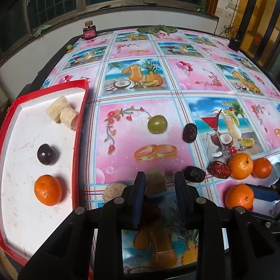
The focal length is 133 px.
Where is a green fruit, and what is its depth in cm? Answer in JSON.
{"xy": [157, 123], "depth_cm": 16.9}
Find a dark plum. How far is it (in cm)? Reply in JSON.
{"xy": [46, 154], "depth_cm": 12.3}
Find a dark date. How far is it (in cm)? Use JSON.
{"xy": [149, 209], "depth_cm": 12.1}
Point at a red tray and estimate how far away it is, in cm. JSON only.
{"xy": [80, 120], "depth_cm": 15.4}
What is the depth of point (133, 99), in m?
0.211
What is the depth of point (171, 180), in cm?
15.2
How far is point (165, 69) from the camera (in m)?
0.267
